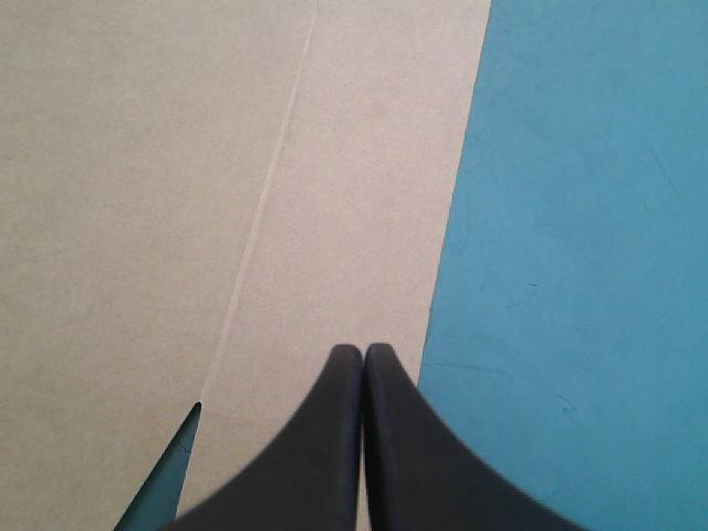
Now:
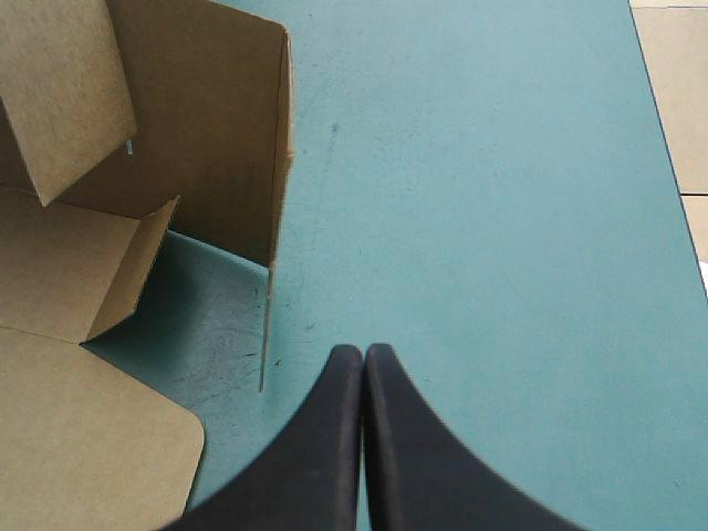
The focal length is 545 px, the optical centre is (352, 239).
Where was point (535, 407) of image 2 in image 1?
[682, 328]
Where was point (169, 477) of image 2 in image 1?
[219, 382]
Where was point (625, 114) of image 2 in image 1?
out of view
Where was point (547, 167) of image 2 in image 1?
out of view
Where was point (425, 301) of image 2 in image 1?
[546, 182]
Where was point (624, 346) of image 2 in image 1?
out of view
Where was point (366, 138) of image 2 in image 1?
out of view
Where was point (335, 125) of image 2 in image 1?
out of view
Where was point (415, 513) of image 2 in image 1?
on the gripper
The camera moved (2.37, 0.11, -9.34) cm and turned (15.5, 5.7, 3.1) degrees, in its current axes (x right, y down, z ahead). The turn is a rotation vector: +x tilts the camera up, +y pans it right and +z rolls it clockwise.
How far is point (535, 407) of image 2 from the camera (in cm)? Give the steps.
Same point in image 1: (682, 328)
Lens distortion: small
Corrected for the turn = (682, 328) rotated by (-15.5, -5.7, -3.1) degrees = (642, 463)
Parallax in x = 642 - 535 = 107 px
Pixels from centre = 642 - 352 = 290 px
Depth = (focal length * move right - pixels from centre * move ahead) / parallax = (545 * 2.37 - 290 * (-9.34)) / 107 = (1291.65 - (-2708.6)) / 107 = 4000.25 / 107 = 37.4 cm
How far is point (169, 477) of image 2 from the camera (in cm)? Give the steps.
Same point in image 1: (219, 382)
Lens distortion: small
Corrected for the turn = (219, 382) rotated by (-15.5, -5.7, -3.1) degrees = (153, 574)
Parallax in y = 574 - 477 = 97 px
Pixels from centre = 574 - 239 = 335 px
Depth = (focal length * move down - pixels from centre * move ahead) / parallax = (545 * 0.11 - 335 * (-9.34)) / 97 = (59.95 - (-3128.9)) / 97 = 3188.85 / 97 = 32.9 cm
